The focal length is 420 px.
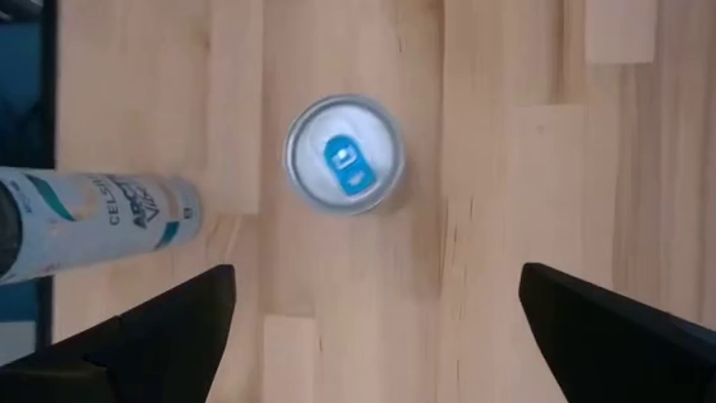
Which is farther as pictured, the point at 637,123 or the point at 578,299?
the point at 637,123

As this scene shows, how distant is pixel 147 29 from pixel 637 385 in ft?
1.325

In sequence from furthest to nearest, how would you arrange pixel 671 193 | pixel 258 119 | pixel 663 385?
pixel 258 119
pixel 671 193
pixel 663 385

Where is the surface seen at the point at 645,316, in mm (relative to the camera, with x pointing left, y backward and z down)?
(-51, -75, 21)

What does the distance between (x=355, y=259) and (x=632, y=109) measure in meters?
0.213

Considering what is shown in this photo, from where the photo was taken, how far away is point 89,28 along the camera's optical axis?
0.363 metres

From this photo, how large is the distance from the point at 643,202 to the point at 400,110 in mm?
173

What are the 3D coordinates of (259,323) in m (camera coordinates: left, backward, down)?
(0.077, -0.319, 0.095)

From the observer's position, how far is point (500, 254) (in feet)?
0.949

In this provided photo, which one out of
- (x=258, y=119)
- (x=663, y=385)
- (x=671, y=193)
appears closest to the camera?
(x=663, y=385)

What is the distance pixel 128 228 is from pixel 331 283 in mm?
143

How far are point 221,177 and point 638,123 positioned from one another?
0.988ft

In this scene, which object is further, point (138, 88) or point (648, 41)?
point (138, 88)

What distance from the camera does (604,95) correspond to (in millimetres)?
282

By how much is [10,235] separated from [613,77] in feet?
1.174

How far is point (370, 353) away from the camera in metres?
0.303

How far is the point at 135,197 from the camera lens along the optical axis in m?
0.255

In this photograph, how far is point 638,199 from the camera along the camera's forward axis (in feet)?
0.903

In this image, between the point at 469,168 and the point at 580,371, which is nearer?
the point at 580,371

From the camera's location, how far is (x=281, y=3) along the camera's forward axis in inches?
12.89

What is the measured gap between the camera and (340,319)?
30.8cm

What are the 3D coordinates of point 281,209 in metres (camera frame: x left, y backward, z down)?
(0.060, -0.319, 0.007)

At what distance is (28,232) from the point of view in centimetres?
18.3
